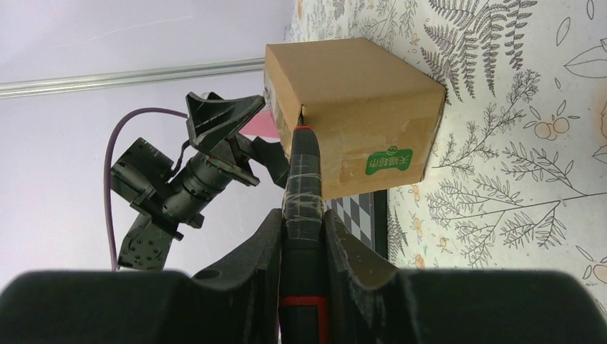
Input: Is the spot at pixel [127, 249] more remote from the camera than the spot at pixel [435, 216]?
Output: Yes
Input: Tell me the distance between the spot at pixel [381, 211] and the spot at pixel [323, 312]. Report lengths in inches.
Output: 11.7
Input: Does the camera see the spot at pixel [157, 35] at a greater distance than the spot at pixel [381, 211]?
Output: Yes
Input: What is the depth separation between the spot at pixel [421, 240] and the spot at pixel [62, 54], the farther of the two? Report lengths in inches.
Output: 17.6
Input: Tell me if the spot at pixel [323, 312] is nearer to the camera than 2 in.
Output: No
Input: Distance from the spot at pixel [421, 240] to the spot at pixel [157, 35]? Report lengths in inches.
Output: 30.8
